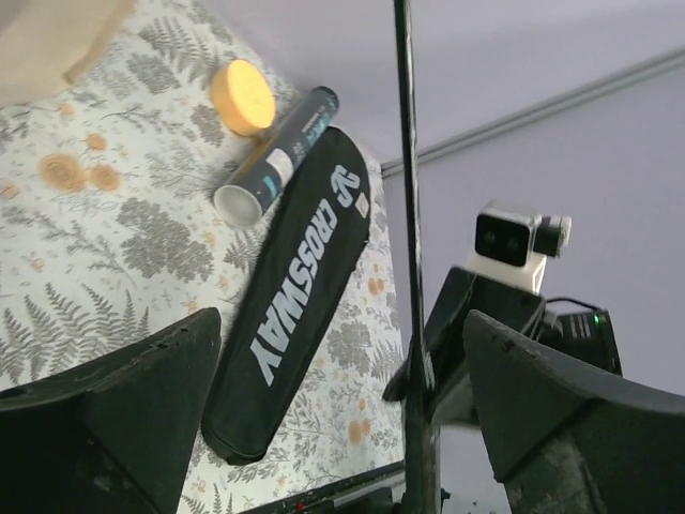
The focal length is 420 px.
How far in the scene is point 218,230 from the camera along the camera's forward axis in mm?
552

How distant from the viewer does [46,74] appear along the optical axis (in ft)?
1.212

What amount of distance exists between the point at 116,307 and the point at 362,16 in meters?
0.586

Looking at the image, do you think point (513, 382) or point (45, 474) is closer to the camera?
point (45, 474)

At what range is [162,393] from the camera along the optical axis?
10.1 cm

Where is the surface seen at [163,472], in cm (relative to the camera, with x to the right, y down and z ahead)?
(-4.5, 5.2, 10.2)

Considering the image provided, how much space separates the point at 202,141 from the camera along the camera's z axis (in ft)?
1.852

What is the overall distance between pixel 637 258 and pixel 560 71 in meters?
0.403

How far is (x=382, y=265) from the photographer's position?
961 mm

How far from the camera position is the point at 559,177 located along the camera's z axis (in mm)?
899

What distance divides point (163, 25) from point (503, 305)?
56.1 cm

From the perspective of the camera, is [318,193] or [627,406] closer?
[627,406]

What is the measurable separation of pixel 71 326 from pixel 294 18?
0.577 m

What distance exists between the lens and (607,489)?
2.67 inches

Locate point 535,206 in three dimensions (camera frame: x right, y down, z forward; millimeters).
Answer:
(420, -120, 911)

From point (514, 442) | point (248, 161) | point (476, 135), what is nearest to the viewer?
point (514, 442)

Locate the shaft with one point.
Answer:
(409,161)

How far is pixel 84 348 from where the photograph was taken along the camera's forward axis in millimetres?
374
